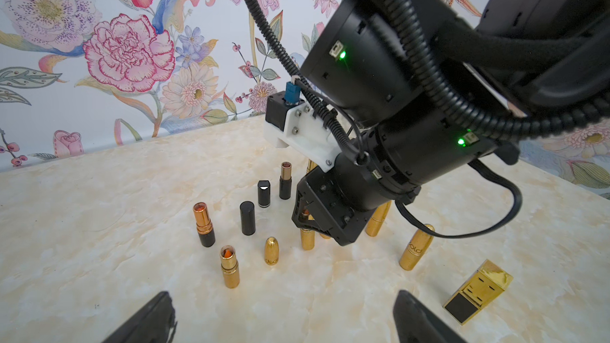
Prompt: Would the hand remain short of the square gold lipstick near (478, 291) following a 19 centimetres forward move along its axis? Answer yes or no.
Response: No

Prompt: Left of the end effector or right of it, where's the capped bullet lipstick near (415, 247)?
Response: Right.

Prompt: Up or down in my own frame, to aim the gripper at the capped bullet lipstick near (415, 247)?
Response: Move the gripper down.

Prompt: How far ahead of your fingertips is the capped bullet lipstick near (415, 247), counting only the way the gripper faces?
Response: 14.7 centimetres or so.

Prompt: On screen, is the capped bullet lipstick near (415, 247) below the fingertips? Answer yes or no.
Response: No.

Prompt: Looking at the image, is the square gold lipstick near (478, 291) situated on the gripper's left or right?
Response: Confirmed: right.

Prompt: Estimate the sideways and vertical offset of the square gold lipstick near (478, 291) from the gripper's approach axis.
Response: Go 19.7 centimetres to the right and 11.3 centimetres down.

